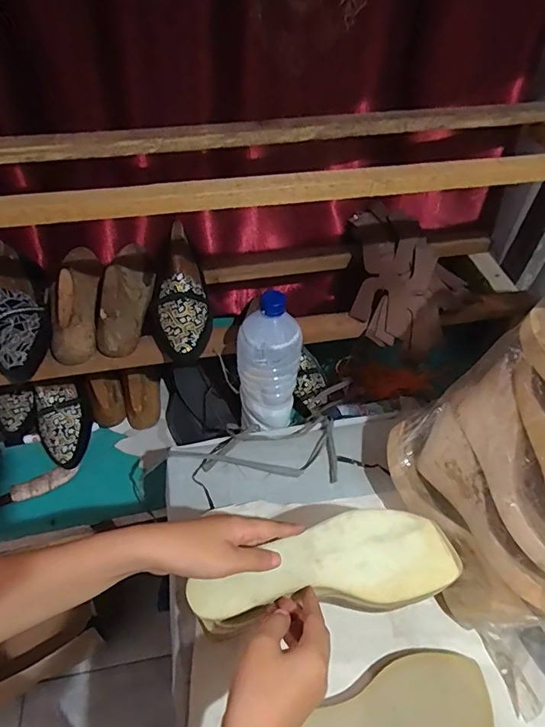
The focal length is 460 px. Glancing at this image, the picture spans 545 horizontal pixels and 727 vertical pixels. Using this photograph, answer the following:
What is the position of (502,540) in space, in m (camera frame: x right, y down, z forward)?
(0.213, 0.164, 0.429)

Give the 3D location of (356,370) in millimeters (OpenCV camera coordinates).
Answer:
(155, 13, 858)

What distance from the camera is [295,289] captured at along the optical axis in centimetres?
91.9

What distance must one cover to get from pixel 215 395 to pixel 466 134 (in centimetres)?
60.2

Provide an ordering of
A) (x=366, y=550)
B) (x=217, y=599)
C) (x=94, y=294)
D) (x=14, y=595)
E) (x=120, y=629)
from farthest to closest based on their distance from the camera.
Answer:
1. (x=120, y=629)
2. (x=94, y=294)
3. (x=366, y=550)
4. (x=217, y=599)
5. (x=14, y=595)

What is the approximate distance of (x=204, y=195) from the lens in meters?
0.477

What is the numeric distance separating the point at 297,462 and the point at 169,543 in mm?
265

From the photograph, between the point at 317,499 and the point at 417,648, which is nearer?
the point at 417,648

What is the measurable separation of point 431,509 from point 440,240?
0.535 m

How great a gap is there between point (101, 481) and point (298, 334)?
1.311 feet

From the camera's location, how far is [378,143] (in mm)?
750

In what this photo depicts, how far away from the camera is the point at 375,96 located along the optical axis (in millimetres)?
700

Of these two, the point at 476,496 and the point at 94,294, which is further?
the point at 94,294

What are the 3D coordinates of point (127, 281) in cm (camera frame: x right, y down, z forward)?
(-20.9, -11.8, 66.7)

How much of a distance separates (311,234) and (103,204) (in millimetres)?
465

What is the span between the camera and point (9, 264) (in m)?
0.641

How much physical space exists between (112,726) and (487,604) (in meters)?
0.939

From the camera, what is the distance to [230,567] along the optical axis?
370 millimetres

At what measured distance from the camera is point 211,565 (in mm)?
367

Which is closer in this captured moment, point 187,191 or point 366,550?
point 366,550

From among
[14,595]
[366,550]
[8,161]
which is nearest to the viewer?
[14,595]

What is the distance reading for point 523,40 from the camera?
663 mm

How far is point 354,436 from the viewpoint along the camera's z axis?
64.2 centimetres
